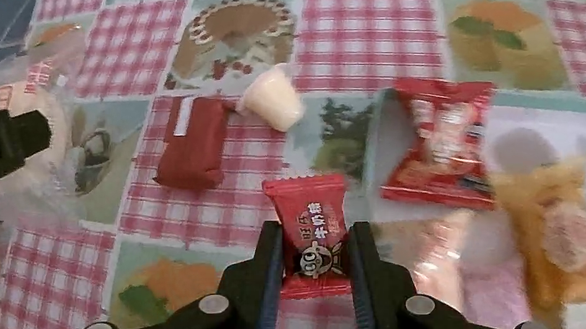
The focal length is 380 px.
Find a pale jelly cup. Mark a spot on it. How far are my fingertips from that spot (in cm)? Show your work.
Where the fingertips would meet: at (314, 238), depth ≈ 12.9 cm
Pale jelly cup: at (272, 106), depth ≈ 26.3 cm
Forward = object depth - fingertip depth = 26.3 - 12.9 = 13.4 cm
Right of the fingertips ≈ -2.8 cm
Down from the fingertips ≈ -5.5 cm
Straight-line distance = √(forward² + right² + down²) = √(13.4² + (-2.8)² + (-5.5)²) = 14.8 cm
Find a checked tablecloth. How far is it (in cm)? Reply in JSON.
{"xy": [361, 30], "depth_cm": 32.5}
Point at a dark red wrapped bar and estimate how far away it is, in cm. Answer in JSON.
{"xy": [191, 151], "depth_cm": 25.6}
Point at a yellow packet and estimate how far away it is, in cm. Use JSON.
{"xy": [553, 228], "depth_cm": 17.6}
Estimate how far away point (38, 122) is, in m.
0.14
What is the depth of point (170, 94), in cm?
31.4
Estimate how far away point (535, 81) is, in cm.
28.1
